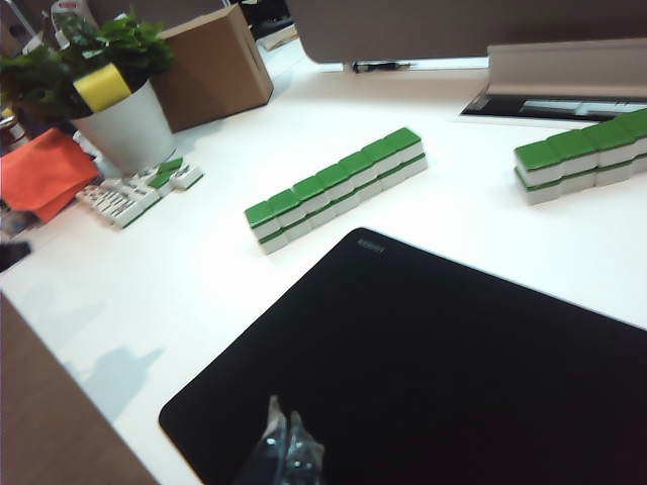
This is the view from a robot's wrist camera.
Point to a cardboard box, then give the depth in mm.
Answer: (212, 66), 884 mm
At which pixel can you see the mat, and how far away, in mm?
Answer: (436, 365), 364 mm
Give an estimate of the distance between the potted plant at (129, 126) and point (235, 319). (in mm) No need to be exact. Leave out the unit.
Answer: 475
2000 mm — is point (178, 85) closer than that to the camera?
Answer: yes
